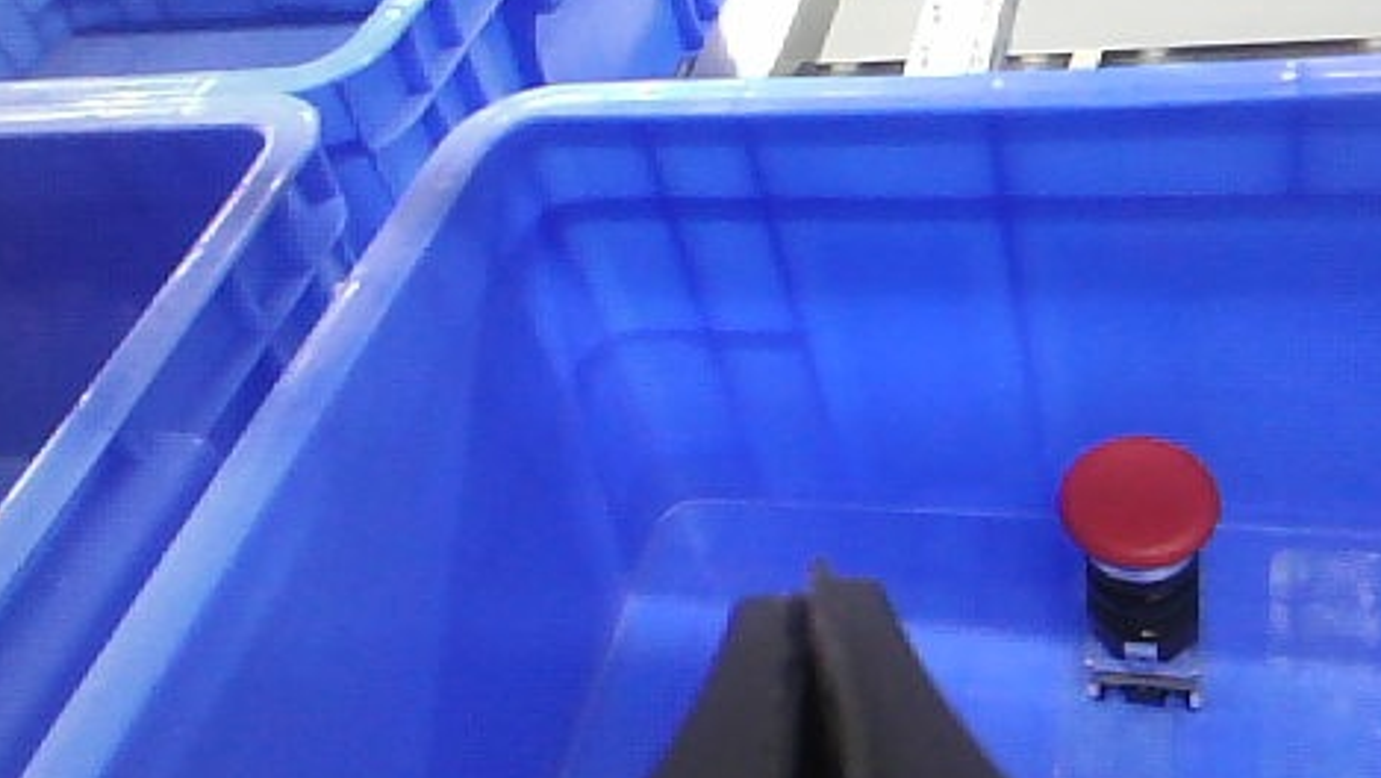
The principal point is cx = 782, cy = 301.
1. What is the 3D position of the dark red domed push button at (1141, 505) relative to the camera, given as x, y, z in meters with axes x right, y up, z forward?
(0.088, -0.050, 0.357)
